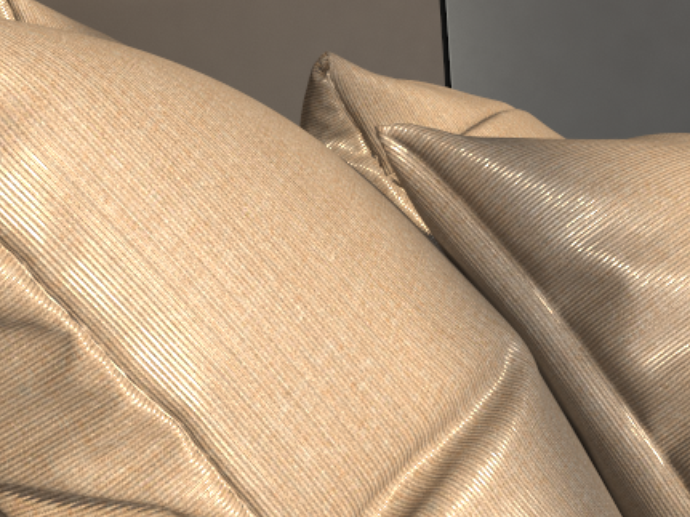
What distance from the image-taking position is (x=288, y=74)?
368 centimetres

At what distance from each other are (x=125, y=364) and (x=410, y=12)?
3159 mm

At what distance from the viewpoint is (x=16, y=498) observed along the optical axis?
27.8 inches

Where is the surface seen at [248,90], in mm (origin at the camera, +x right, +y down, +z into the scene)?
(-249, -439, 3671)

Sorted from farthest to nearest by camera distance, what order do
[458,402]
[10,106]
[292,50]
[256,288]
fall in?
[292,50], [458,402], [256,288], [10,106]

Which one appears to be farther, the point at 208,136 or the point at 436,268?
the point at 436,268

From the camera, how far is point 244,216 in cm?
69

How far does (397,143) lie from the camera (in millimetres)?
808

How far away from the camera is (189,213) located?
67 cm

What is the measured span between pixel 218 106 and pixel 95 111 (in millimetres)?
88

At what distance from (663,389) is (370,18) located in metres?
3.03

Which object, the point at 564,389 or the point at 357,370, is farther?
the point at 564,389

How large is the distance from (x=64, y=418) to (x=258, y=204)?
136 mm

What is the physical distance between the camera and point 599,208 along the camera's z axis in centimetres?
79

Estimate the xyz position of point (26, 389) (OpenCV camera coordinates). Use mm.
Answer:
(-146, 59, 667)

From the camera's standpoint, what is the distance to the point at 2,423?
680mm

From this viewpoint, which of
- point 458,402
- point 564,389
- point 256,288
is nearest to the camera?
point 256,288

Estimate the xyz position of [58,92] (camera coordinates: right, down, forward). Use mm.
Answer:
(-129, -76, 644)

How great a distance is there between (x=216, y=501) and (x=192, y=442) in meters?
0.03

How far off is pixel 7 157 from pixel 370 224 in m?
0.21

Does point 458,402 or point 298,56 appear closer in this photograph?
point 458,402

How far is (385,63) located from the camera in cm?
372

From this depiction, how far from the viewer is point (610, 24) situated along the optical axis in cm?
387
